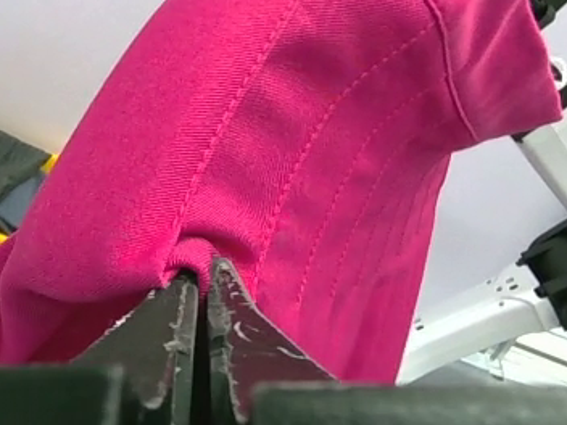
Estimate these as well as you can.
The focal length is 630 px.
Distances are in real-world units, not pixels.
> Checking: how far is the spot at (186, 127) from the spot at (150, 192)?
2 centimeters
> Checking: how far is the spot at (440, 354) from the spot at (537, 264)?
14 centimeters
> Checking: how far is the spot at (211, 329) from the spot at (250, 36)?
9 centimeters
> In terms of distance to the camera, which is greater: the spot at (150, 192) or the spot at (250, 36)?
the spot at (250, 36)
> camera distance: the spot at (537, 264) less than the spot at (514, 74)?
no
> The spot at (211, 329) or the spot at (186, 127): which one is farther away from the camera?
the spot at (186, 127)
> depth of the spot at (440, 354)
69 centimeters
